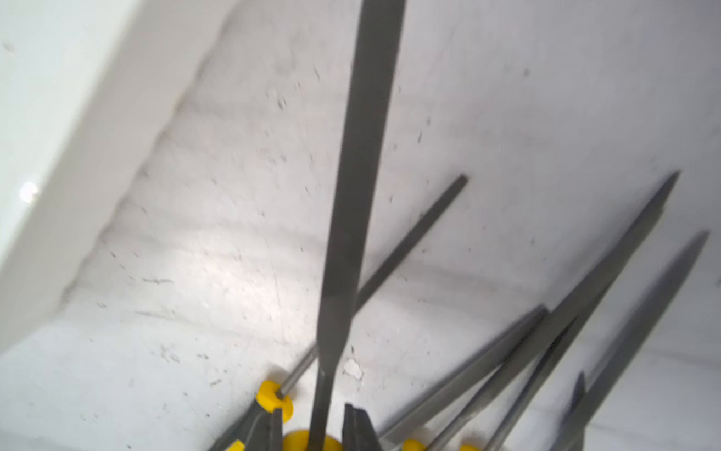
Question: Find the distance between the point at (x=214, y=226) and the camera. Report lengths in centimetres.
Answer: Around 14.6 centimetres

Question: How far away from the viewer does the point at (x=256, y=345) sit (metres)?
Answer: Around 0.155 metres

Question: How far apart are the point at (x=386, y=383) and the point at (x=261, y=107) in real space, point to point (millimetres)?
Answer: Around 115 millimetres

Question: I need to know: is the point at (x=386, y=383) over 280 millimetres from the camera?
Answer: No

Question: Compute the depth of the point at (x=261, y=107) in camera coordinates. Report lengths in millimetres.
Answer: Around 137 millimetres

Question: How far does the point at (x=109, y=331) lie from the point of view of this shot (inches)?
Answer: Around 6.2 inches

